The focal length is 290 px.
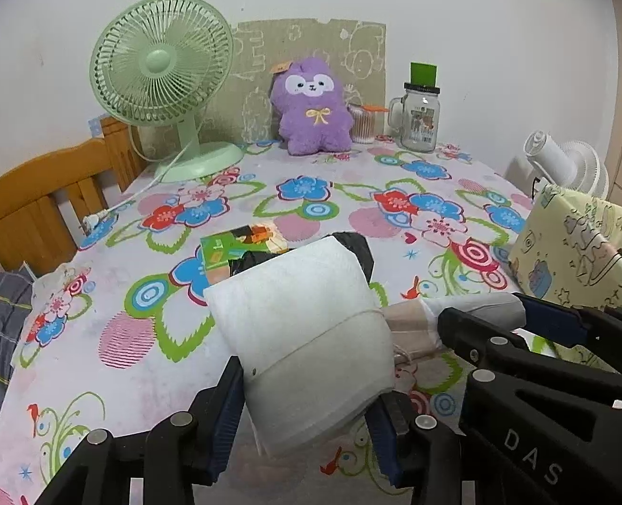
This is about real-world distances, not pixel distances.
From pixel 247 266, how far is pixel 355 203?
0.190 m

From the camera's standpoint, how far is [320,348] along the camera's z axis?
3.67 inches

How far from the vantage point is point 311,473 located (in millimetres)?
121

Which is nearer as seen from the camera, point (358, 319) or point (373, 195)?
point (358, 319)

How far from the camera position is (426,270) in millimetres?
249

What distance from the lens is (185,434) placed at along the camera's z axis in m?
0.062

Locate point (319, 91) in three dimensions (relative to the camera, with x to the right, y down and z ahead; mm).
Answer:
(18, -301, 484)

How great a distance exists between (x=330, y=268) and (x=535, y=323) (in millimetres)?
116

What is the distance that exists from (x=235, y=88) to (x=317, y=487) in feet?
2.160

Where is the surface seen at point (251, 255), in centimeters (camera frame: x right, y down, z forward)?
(-4.4, 0.2, 21.4)

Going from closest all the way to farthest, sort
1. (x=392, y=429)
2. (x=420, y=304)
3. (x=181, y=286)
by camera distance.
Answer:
1. (x=392, y=429)
2. (x=420, y=304)
3. (x=181, y=286)

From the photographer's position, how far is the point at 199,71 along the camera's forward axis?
34.1cm

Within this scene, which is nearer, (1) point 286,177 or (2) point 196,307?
(2) point 196,307

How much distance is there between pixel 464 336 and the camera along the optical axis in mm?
106

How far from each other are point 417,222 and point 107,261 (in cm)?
35.8

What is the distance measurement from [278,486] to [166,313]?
0.161m

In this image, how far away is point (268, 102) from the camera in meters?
0.574

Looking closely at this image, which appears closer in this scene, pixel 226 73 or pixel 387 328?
pixel 387 328

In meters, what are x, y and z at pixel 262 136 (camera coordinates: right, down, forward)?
(-0.107, -0.262, 0.617)

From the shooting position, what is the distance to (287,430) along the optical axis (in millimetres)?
80

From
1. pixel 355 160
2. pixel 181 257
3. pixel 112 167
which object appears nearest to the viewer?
pixel 181 257

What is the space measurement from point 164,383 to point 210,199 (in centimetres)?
27.6

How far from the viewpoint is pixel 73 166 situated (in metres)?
0.498
